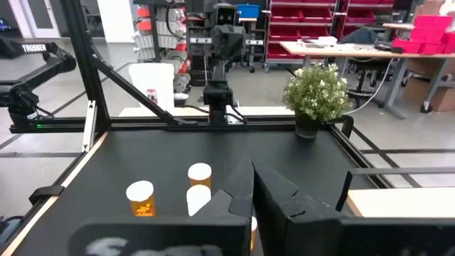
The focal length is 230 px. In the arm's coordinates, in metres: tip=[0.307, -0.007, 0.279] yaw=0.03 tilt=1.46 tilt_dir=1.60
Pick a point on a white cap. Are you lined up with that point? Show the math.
White cap: at (139, 190)
Going straight down, the gripper lands: below the picture
Offset right in the picture ≈ -0.170 m
Offset up in the picture ≈ 0.226 m
Picture right, in the arm's axes = (cos(yaw), sin(yaw)) = (cos(0.03), sin(0.03)) = (1.000, 0.030)
Picture up, in the arm's axes = (-sin(yaw), cos(yaw)) = (-0.030, 1.000)
Move = offset right * picture right + offset up * picture up = -0.170 * (1.000, 0.030) + 0.226 * (-0.030, 1.000) = (-0.177, 0.221) m
Target = tip + move = (0.307, -0.007) + (-0.177, 0.221) = (0.130, 0.214) m
Length of the move = sqrt((-0.177)^2 + 0.221^2) = 0.283 m
Lined up (within 0.02 m)? 0.283 >= 0.02, so no
